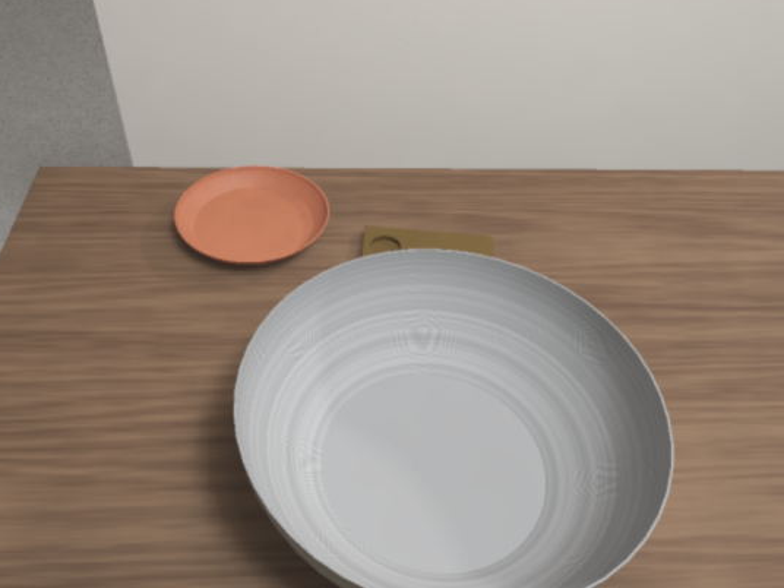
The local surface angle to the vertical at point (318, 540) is 43 degrees.
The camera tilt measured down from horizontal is 45 degrees.
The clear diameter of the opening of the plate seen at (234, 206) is 5 inches.
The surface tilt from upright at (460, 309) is 32 degrees.
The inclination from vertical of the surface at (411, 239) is 90 degrees.
